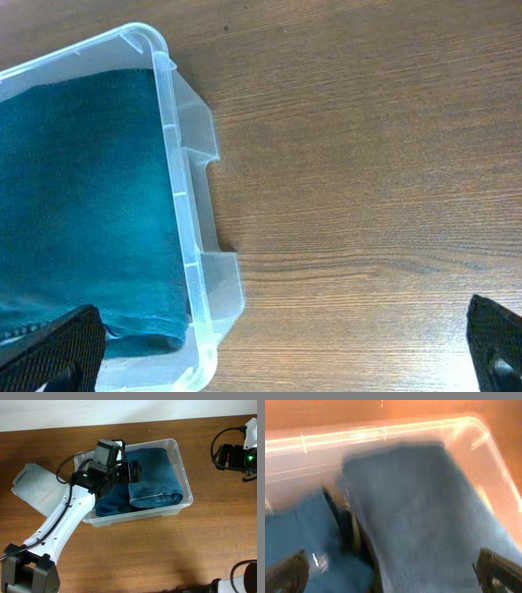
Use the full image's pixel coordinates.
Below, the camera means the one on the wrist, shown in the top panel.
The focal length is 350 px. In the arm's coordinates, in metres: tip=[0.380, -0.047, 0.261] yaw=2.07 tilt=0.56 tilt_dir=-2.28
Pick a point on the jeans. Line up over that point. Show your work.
Jeans: pixel (67, 196)
Going straight down, the gripper lands at: (328, 252)
Gap right in the image ~ -0.203 m
Gap up in the image ~ 0.049 m
Image right, in the arm's axes = (cos(yaw), sin(yaw)) = (cos(2.07), sin(2.07)) = (-0.479, 0.878)
Image up, in the arm's axes = (-sin(yaw), cos(yaw)) = (-0.878, -0.479)
Move = gap right * image right + gap up * image up = -0.203 * (-0.479, 0.878) + 0.049 * (-0.878, -0.479) = (0.054, -0.202) m
New position = tip + move = (0.380, -0.047) + (0.054, -0.202) = (0.434, -0.249) m
Distance to move = sqrt(0.054**2 + (-0.202)**2) = 0.209 m
Already lined up (within 0.02 m)? 0.209 >= 0.02, so no
